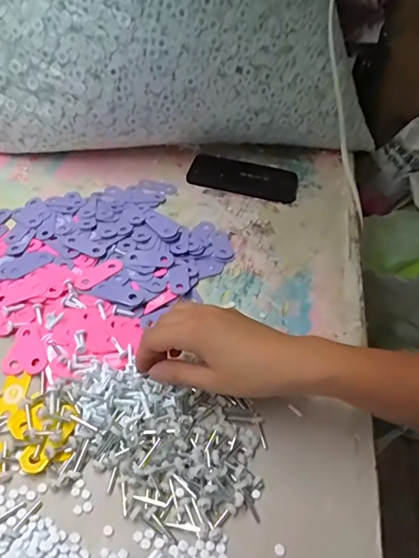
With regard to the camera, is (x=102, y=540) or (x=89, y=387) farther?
(x=89, y=387)

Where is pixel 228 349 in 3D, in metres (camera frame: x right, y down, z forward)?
(0.016, 0.058, 0.380)

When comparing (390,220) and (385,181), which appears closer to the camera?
(390,220)

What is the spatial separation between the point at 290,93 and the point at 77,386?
1.618 ft

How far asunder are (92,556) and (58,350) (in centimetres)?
19.1

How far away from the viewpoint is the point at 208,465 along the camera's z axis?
38.2 centimetres

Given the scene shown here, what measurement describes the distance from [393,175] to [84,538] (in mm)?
986

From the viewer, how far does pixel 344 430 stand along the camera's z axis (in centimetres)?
43.9

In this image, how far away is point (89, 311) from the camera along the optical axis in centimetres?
49.0

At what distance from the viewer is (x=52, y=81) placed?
60.2 centimetres

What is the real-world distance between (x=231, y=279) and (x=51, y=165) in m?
0.344

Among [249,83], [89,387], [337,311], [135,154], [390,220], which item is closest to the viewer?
[89,387]

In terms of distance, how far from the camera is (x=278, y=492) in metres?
0.388

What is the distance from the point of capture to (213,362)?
0.381 m

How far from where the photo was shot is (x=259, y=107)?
657mm

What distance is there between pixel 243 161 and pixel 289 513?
541 millimetres

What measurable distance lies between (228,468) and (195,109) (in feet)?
1.527

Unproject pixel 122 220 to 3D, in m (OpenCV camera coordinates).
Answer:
(-0.114, -0.077, 0.600)

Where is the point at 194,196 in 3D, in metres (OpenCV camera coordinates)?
(-0.022, -0.122, 0.685)

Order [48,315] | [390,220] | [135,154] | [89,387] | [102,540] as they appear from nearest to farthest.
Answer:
[102,540] < [89,387] < [48,315] < [135,154] < [390,220]

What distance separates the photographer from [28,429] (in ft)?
1.290

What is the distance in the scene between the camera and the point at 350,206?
2.265ft
